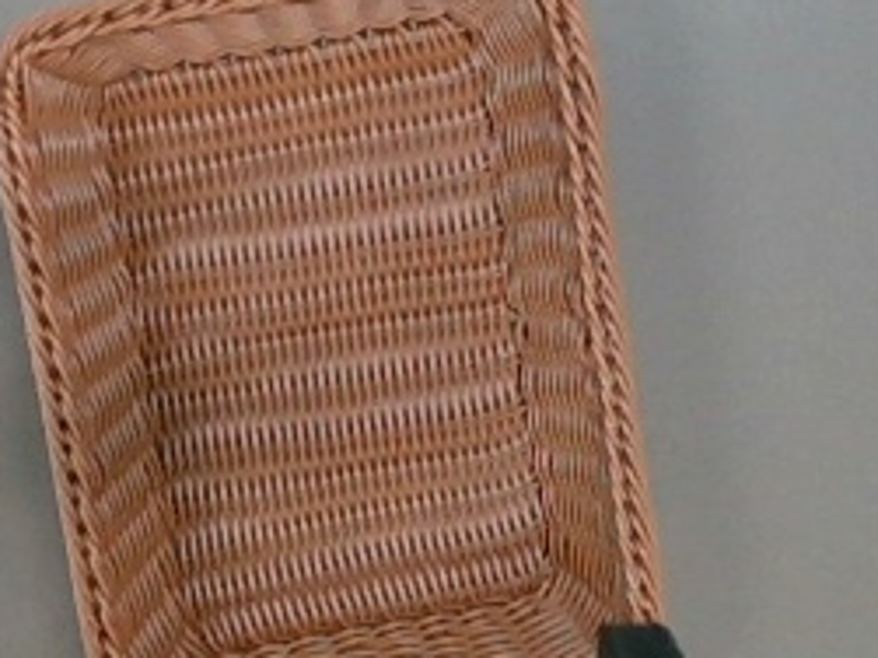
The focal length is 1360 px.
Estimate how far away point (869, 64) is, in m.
0.594
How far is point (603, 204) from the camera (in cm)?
54.8
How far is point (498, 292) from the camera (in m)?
0.608
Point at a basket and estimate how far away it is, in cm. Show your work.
Location: (309, 204)
Edge pixels: (48, 414), (621, 319)
Apparent span = sqrt((621 - 48)^2 + (414 - 319)^2) = 581 px
Physical span: about 24.2 cm
Distance = focal length * physical span / apparent span = 1360 * 24.2 / 581 = 56.6 cm
